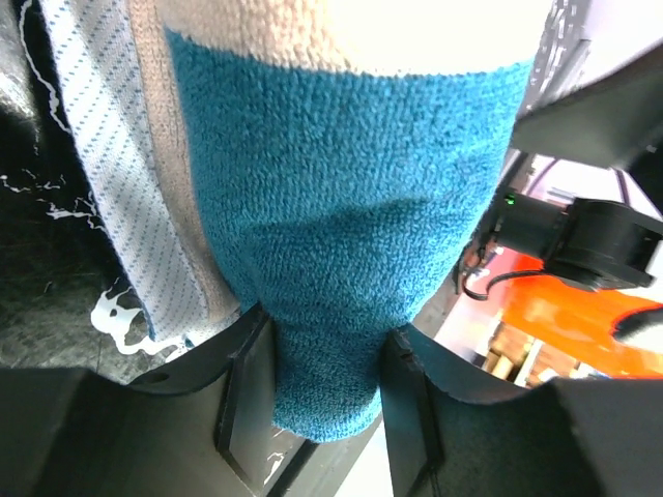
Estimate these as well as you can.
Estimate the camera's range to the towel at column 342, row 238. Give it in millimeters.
94mm.
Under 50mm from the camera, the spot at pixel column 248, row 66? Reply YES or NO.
NO.
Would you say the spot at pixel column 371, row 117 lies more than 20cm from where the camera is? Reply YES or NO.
NO.
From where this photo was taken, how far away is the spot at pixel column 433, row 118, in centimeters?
8.0cm.
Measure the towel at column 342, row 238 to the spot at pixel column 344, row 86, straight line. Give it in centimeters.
3.4cm.
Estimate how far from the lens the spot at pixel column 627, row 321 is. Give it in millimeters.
116mm.
